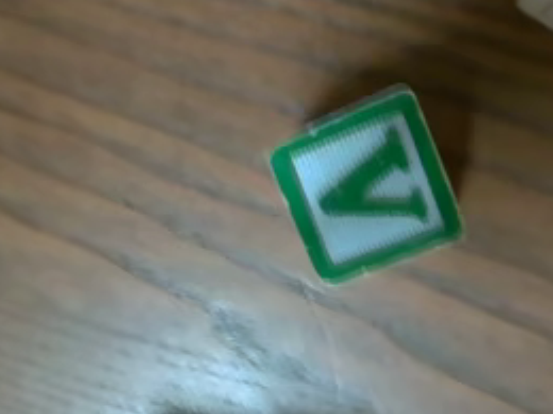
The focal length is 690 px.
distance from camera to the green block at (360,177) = 13.0 cm
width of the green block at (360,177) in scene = 2.9 cm
